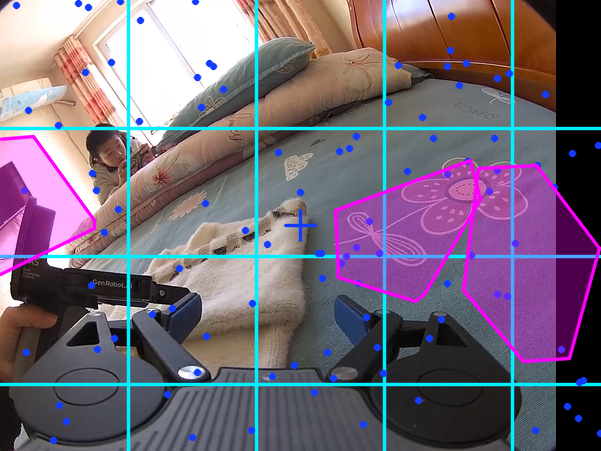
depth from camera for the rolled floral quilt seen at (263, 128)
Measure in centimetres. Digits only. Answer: 74.1
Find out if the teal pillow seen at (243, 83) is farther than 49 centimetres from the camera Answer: yes
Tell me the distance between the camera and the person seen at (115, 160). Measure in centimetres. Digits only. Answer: 111.0
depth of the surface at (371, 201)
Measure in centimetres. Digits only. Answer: 30.3
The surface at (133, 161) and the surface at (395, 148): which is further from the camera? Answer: surface at (133, 161)
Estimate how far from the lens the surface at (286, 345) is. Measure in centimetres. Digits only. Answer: 19.8
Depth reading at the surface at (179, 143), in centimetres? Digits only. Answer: 87.9
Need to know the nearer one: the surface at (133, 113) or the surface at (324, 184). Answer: surface at (324, 184)
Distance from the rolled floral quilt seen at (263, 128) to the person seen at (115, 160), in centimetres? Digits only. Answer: 85.3
